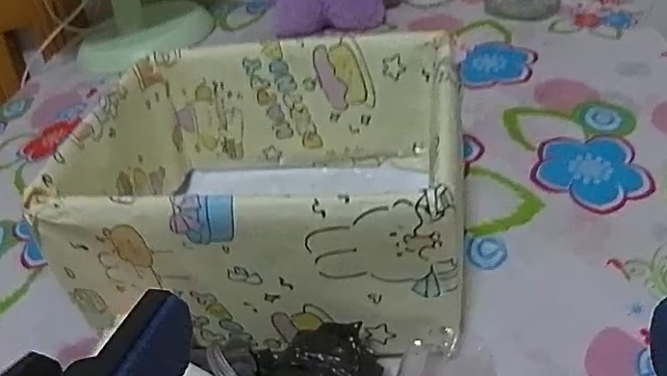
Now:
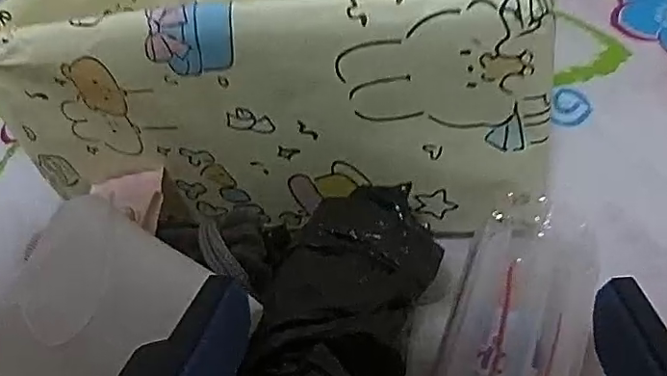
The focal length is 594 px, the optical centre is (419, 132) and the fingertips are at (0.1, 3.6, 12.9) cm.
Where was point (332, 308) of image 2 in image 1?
out of view
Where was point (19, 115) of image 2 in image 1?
[62, 259]
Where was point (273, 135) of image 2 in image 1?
[261, 285]
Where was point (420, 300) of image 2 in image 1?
out of view
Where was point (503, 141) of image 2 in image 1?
[425, 290]
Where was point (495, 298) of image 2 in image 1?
out of view
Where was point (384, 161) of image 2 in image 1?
[341, 305]
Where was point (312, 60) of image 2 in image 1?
[288, 238]
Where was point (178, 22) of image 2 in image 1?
[194, 208]
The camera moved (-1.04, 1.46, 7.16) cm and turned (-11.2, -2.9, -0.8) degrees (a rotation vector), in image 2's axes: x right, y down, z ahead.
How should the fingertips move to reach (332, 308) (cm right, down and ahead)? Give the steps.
Match in image 1: out of view, so can't triangulate
Estimated depth: about 13.7 cm
Right of the camera: about -2.1 cm
Down from the camera: about 4.2 cm
From the fingertips = (right, down, depth) - fingertips = (-2.1, 4.2, 13.7) - (0.1, 3.6, 12.9) = (-2.2, 0.6, 0.8) cm
If I closed now, would that point be between the fingertips? maybe
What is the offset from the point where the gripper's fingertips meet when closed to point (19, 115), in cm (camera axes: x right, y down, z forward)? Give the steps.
Match in image 1: (62, 259)
Lens distortion: noticeable, but triangulation still works here
With the camera's turn undone = (62, 259) rotated by (11.2, 2.9, 0.8) degrees = (108, 135)
Shift in x = 108 - 19 = 89 px
Pixels from centre = 108 - 419 = -311 px
Depth = (focal length * move right - pixels from centre * move ahead) / shift = (594 * (-1.04) - (-311) * 7.16) / 89 = (-617.76 - (-2226.76)) / 89 = 1609 / 89 = 18.1 cm
Right of the camera: about -14.6 cm
Down from the camera: about -0.6 cm
From the fingertips = (right, down, depth) - fingertips = (-14.6, -0.6, 18.1) - (0.1, 3.6, 12.9) = (-14.7, -4.2, 5.2) cm
If I closed now, would that point be between the fingertips? no
